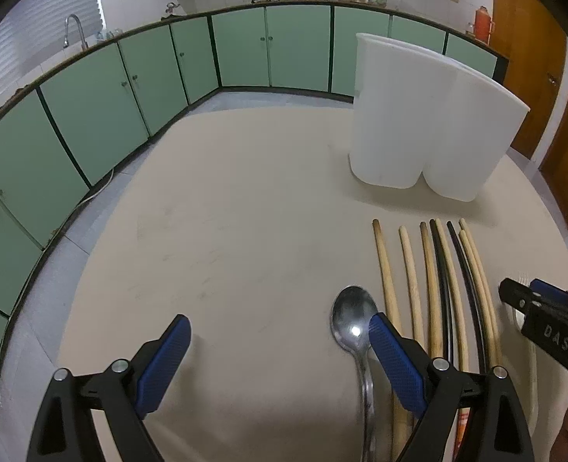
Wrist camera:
what depth is the metal spoon at <354, 326> at
[1] 5.4 centimetres [2] 11.6 centimetres
=> 2
Answer this for the image: pixel <230, 126> closer to the camera than pixel <373, 257>?
[1] Yes [2] No
=> 2
What is the depth value of the white two-compartment holder at <427, 120>?
[1] 2.9 centimetres [2] 6.2 centimetres [3] 13.4 centimetres [4] 28.6 centimetres
=> 3
Does the camera see pixel <350, 249> at a greater distance than pixel <187, 322>?
[1] No [2] Yes
=> 2
